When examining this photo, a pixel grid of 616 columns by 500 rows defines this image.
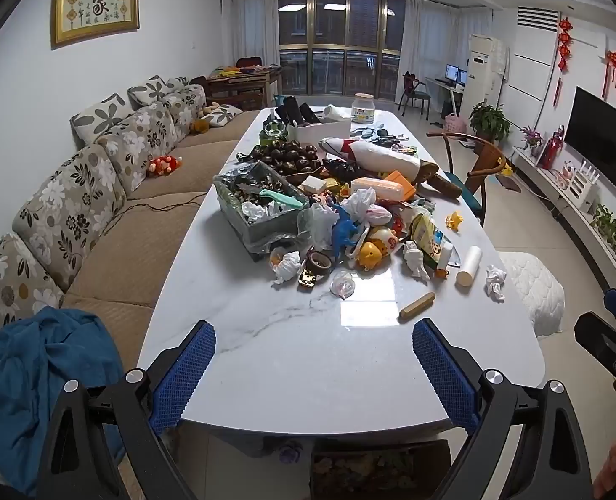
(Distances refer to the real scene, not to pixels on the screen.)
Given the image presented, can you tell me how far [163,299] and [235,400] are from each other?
254mm

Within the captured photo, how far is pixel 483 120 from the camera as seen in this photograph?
235.7 centimetres

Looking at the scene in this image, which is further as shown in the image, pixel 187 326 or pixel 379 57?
pixel 379 57

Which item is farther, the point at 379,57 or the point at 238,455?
the point at 379,57

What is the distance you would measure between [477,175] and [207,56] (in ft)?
11.89

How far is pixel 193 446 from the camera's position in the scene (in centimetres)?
76.2

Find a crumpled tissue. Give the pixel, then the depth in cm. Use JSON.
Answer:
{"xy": [495, 281], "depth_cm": 45.1}

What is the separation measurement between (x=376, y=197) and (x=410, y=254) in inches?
5.74

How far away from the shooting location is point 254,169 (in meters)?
0.63

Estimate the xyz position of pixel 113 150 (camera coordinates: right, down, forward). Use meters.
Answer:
(-1.208, -0.622, 1.185)

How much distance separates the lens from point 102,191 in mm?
1117

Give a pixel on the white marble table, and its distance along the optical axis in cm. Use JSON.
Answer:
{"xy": [322, 359], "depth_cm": 38.1}

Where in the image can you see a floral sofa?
[83,199]

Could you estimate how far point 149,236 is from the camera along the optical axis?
112.4 cm

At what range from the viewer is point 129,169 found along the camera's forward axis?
4.442ft

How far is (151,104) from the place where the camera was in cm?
157.8

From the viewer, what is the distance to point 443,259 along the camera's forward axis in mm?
459

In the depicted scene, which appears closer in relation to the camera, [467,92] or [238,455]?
[238,455]

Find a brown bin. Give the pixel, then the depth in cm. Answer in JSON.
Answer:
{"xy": [380, 472], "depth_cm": 63.0}

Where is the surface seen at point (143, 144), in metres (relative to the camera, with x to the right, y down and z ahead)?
(-1.186, -0.762, 1.480)

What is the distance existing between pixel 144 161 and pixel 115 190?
0.39 m
